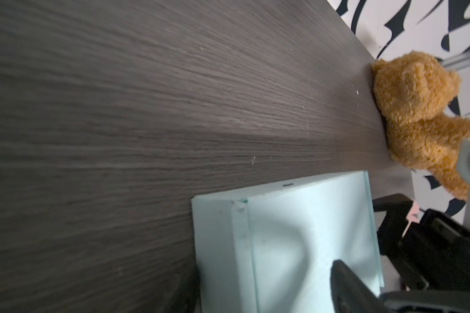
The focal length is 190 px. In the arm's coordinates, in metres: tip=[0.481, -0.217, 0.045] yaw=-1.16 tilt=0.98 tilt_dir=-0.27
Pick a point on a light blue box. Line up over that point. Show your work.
Light blue box: at (273, 232)
Going straight down, the gripper lands at: (260, 274)
Gap right in the picture ~ -0.007 m, ignoring height (the point only appears right of the landing spot because of the viewpoint)
Gap up in the picture ~ 0.019 m
Picture right, in the arm's axes = (cos(yaw), sin(yaw)) = (cos(-1.16), sin(-1.16)) = (0.399, -0.917)
Picture up, in the arm's axes = (-sin(yaw), cos(yaw)) = (0.917, 0.399)
Move = gap right * picture right + gap up * picture up = -0.007 * (0.399, -0.917) + 0.019 * (0.917, 0.399) = (0.015, 0.014) m
Target = tip + move = (0.481, -0.217) + (0.015, 0.014) = (0.496, -0.203) m
Length of the move = sqrt(0.015**2 + 0.014**2) = 0.021 m
Lined up before moving (within 0.02 m)? 0.021 >= 0.02, so no
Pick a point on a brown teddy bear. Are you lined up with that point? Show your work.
Brown teddy bear: at (415, 87)
Going straight down, the gripper lands at: (260, 274)
Gap right in the picture ~ 0.276 m
Gap up in the picture ~ 0.200 m
Picture right, in the arm's axes = (cos(yaw), sin(yaw)) = (cos(-1.16), sin(-1.16)) = (0.399, -0.917)
Picture up, in the arm's axes = (-sin(yaw), cos(yaw)) = (0.917, 0.399)
Move = gap right * picture right + gap up * picture up = 0.276 * (0.399, -0.917) + 0.200 * (0.917, 0.399) = (0.294, -0.173) m
Target = tip + move = (0.481, -0.217) + (0.294, -0.173) = (0.775, -0.390) m
Length of the move = sqrt(0.294**2 + (-0.173)**2) = 0.341 m
Lined up (within 0.02 m)? 0.341 >= 0.02, so no
